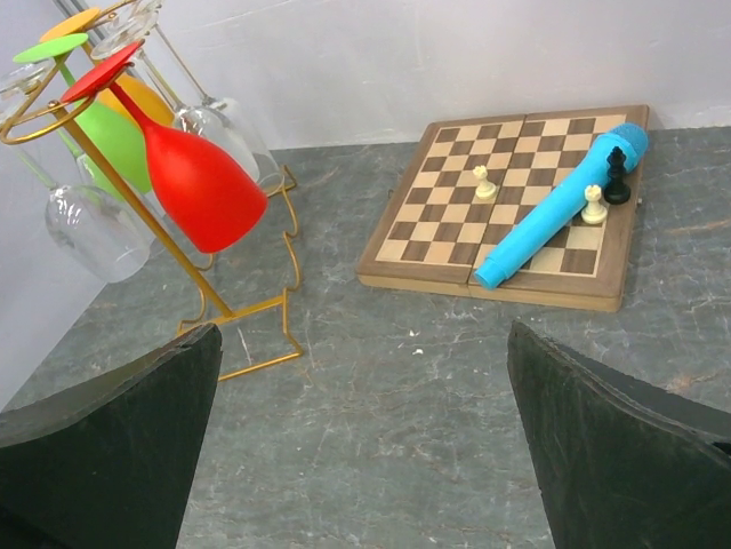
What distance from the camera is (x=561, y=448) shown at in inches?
4.26

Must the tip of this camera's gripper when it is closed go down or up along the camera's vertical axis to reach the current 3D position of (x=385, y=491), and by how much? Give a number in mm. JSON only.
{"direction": "down", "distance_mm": 173}

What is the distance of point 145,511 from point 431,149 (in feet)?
2.12

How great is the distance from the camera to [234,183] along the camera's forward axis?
44.0 cm

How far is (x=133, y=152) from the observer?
1.851 feet

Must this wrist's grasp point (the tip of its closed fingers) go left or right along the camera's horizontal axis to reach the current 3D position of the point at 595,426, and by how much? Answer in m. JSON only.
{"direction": "right", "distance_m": 0.044}

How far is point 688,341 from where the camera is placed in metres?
0.41

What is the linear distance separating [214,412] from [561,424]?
1.712 ft

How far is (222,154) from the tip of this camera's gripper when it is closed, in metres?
0.34

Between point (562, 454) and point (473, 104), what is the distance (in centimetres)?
65.3

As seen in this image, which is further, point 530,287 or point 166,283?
point 166,283

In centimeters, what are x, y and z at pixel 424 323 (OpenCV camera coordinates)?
(6.4, 5.2, 53.4)

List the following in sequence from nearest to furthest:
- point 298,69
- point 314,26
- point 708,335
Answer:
point 708,335 < point 314,26 < point 298,69

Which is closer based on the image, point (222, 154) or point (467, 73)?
point (222, 154)

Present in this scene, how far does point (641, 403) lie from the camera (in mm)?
85

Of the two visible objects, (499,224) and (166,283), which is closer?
(499,224)

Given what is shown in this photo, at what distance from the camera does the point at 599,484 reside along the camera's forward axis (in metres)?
0.09

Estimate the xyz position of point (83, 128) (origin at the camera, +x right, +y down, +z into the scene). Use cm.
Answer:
(-30.4, -15.8, 53.1)

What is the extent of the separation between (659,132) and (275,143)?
0.62 metres

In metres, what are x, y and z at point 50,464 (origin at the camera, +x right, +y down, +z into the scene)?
(-0.045, 0.027, 0.070)

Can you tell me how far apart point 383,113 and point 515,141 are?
0.23 metres

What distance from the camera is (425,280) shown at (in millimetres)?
544

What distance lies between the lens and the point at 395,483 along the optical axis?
0.43m

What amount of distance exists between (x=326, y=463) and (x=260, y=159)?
1.247ft

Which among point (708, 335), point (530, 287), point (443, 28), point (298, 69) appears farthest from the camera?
point (298, 69)

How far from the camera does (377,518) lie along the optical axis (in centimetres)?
42.0

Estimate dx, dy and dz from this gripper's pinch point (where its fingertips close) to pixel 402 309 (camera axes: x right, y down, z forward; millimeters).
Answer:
(43, 22, 408)
